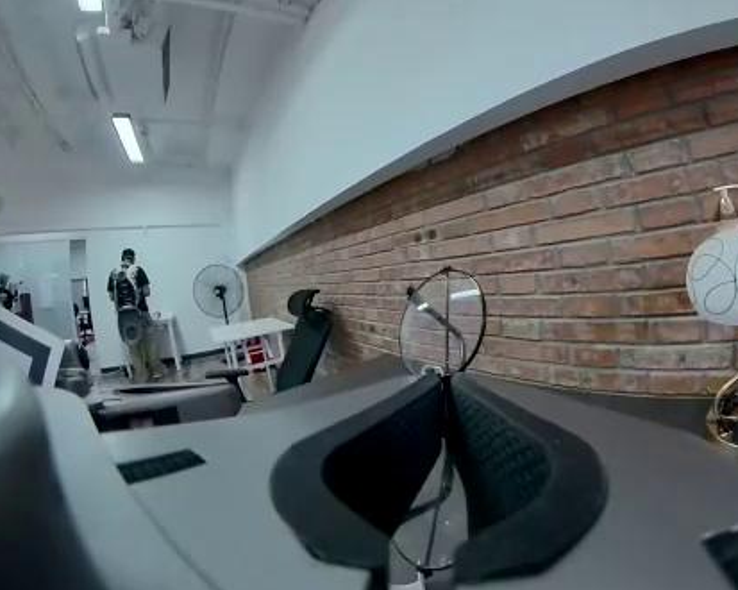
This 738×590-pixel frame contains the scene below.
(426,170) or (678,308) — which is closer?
(678,308)

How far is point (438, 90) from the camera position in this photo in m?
0.540

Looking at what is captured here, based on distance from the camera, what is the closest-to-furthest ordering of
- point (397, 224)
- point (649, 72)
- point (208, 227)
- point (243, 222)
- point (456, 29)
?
1. point (649, 72)
2. point (456, 29)
3. point (397, 224)
4. point (243, 222)
5. point (208, 227)

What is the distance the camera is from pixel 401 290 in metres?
1.028

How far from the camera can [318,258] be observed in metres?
1.699

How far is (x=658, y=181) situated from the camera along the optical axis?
0.280 m

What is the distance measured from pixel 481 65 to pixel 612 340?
682 mm

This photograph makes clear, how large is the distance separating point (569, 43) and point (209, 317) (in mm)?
5051

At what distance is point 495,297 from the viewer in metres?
0.667

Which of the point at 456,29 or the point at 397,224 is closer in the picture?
the point at 456,29

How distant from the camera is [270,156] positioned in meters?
1.992

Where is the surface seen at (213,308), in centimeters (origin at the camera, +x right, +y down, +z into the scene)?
(-244.7, 25.4, 428.0)

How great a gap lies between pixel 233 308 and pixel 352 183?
4070mm

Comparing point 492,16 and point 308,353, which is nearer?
point 492,16

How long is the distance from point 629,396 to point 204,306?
494.5 centimetres

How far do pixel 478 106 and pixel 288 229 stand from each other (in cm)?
156.6

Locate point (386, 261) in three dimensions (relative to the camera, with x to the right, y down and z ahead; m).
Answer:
(0.068, -0.130, 1.079)

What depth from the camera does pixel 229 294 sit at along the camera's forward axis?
4.369 metres

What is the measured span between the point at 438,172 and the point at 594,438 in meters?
0.789

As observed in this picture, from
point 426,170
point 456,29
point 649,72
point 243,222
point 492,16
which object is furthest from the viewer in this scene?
point 243,222

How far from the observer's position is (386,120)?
732 millimetres

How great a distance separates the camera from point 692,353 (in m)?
0.280

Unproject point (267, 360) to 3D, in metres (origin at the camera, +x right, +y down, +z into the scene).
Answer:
(-0.819, 0.521, 2.230)
